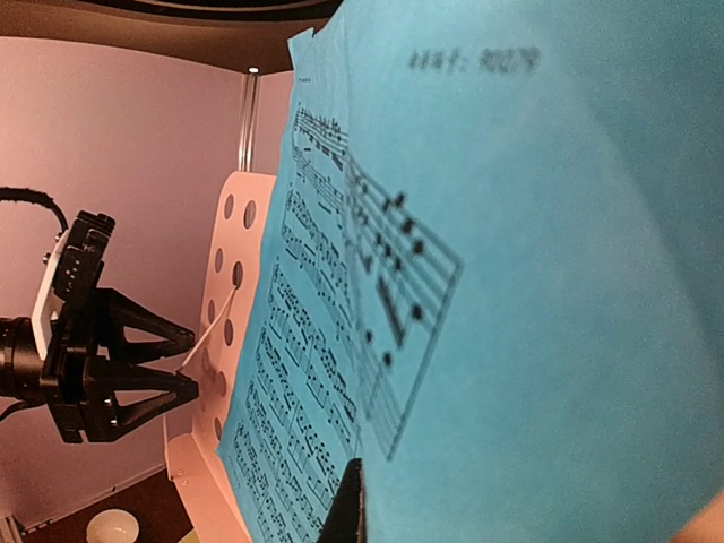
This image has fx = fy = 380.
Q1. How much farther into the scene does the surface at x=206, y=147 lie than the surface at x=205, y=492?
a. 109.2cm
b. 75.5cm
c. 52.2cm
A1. c

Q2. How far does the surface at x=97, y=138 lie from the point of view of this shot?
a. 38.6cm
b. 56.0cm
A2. b

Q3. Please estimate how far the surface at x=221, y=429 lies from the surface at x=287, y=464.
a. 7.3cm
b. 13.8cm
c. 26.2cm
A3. b

